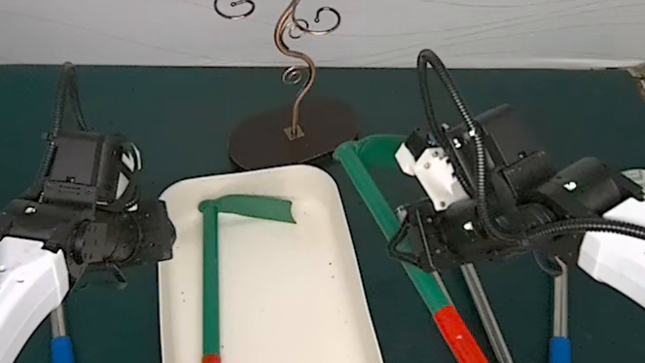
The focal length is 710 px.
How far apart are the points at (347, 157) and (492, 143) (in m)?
0.263
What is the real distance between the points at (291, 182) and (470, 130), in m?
0.432
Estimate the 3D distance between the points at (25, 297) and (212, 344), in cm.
41.3
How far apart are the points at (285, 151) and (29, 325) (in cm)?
63.1
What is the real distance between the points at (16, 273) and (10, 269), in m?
0.007
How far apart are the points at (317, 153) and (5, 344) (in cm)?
64.9
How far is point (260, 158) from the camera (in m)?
1.103
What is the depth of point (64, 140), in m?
0.671
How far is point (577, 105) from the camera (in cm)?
120.7
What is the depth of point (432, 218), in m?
0.714
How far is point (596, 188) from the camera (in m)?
0.571
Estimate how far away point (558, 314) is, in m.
0.930
